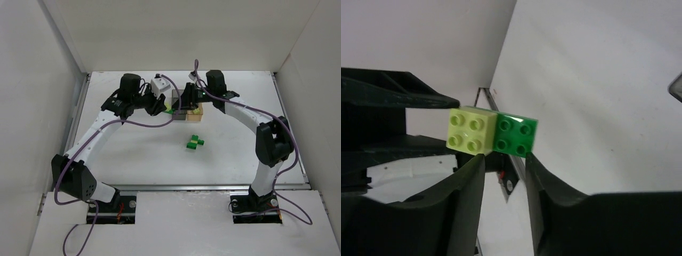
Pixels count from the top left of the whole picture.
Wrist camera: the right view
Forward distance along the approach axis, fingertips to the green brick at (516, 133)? approx. 0.8 in
